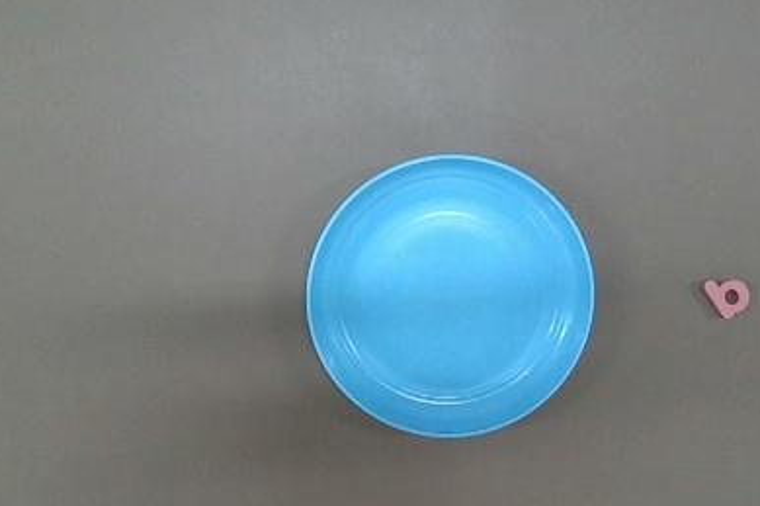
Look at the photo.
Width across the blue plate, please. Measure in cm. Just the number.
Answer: 19.7
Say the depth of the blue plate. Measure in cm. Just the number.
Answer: 54.0
